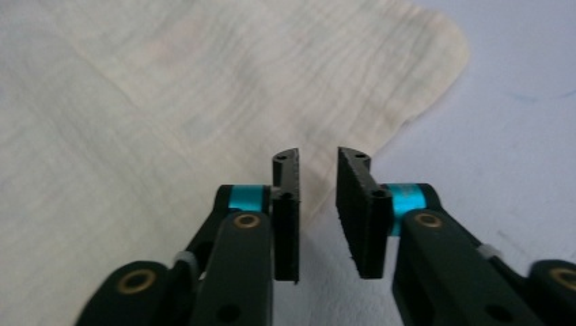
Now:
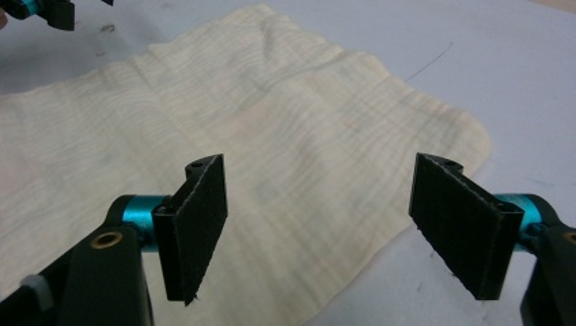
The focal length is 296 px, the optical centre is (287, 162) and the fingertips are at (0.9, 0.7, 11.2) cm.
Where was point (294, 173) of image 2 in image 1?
[231, 103]
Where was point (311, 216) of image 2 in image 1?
[253, 155]
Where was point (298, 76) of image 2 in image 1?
out of view
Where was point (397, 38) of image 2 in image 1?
out of view
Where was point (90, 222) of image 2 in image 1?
out of view
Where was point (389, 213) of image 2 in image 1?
[349, 142]
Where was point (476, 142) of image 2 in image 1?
[452, 49]
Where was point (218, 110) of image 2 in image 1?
[133, 30]
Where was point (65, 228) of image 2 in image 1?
out of view
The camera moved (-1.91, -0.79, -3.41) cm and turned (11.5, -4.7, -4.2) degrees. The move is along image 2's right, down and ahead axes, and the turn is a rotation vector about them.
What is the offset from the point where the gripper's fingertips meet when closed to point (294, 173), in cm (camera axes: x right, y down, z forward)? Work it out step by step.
Match in image 1: (231, 103)
Lens distortion: small
With the camera's turn undone = (231, 103) rotated by (-11.5, 4.7, 4.2) degrees = (259, 161)
Shift in x = 259 - 294 = -35 px
Pixels from centre = 259 - 287 = -28 px
Depth = (focal length * move right - pixels from centre * move ahead) / shift = (296 * (-1.91) - (-28) * (-3.41)) / (-35) = (-565.36 - 95.48) / (-35) = -660.84 / (-35) = 18.9 cm
Right of the camera = (x - centre x) * depth / focal length = (294 - 287) * 18.9 / 296 = 0.4 cm
Down from the camera = (y - centre y) * depth / focal length = (173 - 162) * 18.9 / 296 = 0.7 cm
Offset = (right, down, depth) - fingertips = (0.4, 0.7, 18.9) - (0.9, 0.7, 11.2) = (-0.5, 0.0, 7.7) cm
If I closed now, would that point be between the fingertips? no
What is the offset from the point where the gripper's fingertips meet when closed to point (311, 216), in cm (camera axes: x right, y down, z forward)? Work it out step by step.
Match in image 1: (253, 155)
Lens distortion: small
With the camera's turn undone = (253, 155) rotated by (-11.5, 4.7, 4.2) degrees = (276, 213)
Shift in x = 276 - 311 = -35 px
Pixels from centre = 276 - 287 = -11 px
Depth = (focal length * move right - pixels from centre * move ahead) / shift = (296 * (-1.91) - (-11) * (-3.41)) / (-35) = (-565.36 - 37.51) / (-35) = -602.87 / (-35) = 17.2 cm
Right of the camera = (x - centre x) * depth / focal length = (311 - 287) * 17.2 / 296 = 1.4 cm
Down from the camera = (y - centre y) * depth / focal length = (216 - 162) * 17.2 / 296 = 3.1 cm
Offset = (right, down, depth) - fingertips = (1.4, 3.1, 17.2) - (0.9, 0.7, 11.2) = (0.5, 2.4, 6.0) cm
If I closed now, would that point be between the fingertips? no
